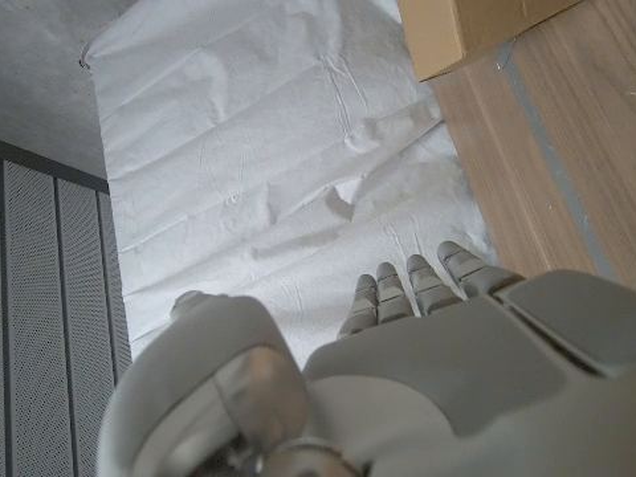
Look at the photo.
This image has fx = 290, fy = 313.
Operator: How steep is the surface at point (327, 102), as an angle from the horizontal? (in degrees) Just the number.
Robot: 87
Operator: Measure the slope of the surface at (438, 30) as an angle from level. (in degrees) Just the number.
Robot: 4
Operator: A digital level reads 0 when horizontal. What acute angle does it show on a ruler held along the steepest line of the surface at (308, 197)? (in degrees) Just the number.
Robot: 85
